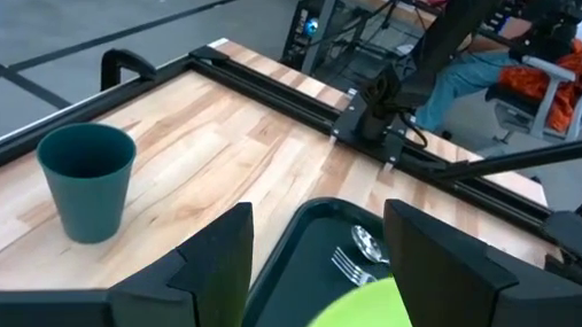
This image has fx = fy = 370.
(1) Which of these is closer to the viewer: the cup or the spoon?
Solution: The cup.
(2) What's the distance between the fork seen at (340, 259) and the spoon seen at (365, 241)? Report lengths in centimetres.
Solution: Approximately 4.8 cm.
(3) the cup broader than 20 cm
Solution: No.
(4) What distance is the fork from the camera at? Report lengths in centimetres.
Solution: Approximately 45.8 cm.
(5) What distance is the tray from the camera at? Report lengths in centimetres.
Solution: Approximately 42.2 cm.
